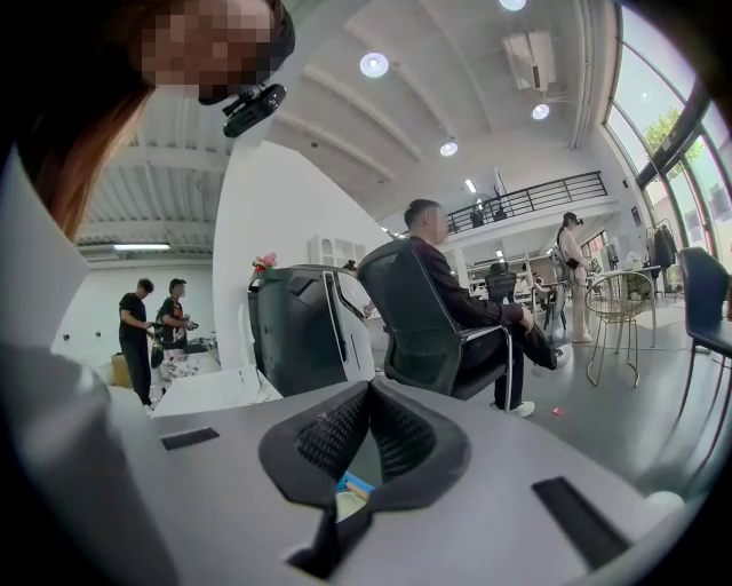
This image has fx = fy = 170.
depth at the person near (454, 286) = 0.58 m
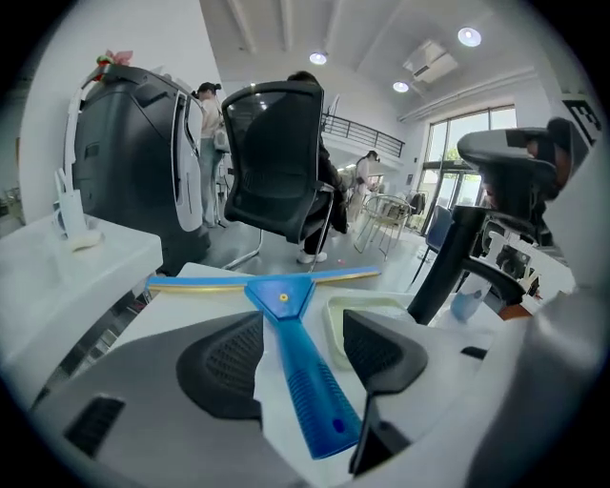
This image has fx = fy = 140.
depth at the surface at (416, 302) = 0.17 m
